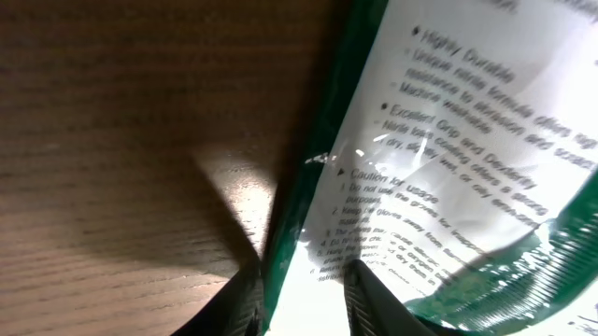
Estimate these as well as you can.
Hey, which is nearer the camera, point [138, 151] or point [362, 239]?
Point [138, 151].
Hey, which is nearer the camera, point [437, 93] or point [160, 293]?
Point [437, 93].
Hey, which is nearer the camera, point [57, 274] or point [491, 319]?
Point [57, 274].
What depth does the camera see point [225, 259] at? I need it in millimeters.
88 mm.
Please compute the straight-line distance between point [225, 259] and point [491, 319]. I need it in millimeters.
90 mm.
